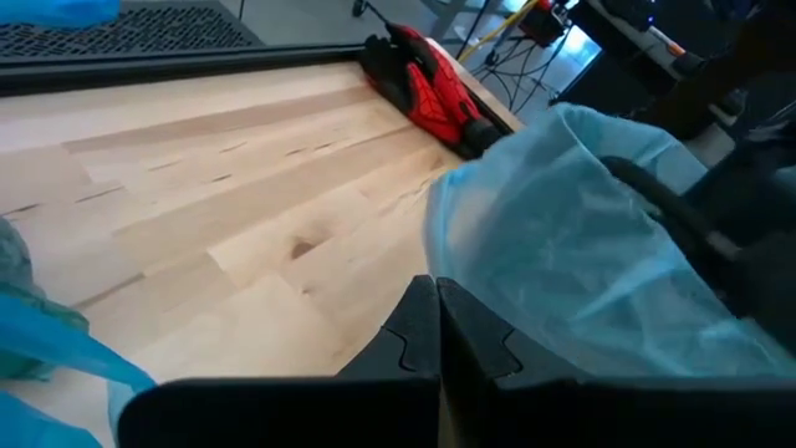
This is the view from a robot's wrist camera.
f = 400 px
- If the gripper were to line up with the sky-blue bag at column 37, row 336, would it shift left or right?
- Left for the sky-blue bag at column 37, row 336.
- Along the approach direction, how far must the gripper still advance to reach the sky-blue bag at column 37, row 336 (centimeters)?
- Roughly 4.2 cm.
